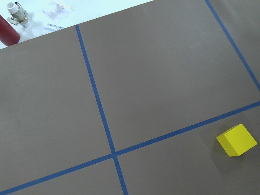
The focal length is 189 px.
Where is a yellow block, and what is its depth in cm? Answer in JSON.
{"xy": [237, 139], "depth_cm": 39.8}
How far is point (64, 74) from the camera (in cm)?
52.6
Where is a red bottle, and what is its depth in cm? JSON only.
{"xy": [7, 32], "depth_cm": 60.1}
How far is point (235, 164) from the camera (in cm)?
42.9
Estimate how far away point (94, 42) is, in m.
0.554
